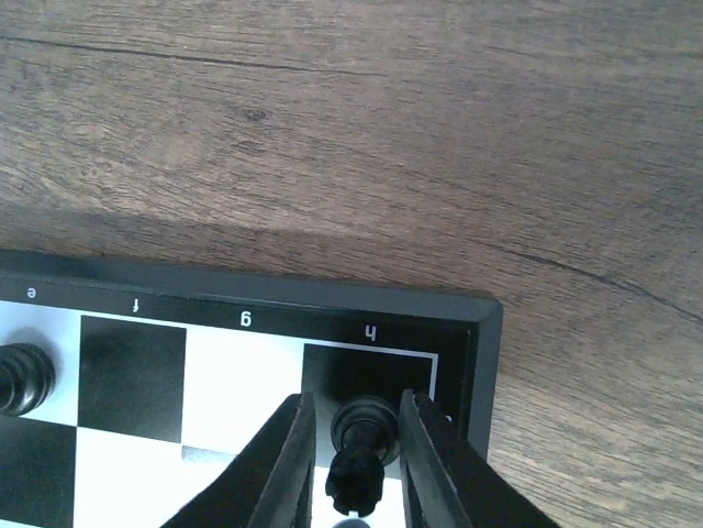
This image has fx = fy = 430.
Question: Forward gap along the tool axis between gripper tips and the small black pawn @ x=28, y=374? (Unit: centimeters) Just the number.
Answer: 1.7

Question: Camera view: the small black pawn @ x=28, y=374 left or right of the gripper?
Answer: left

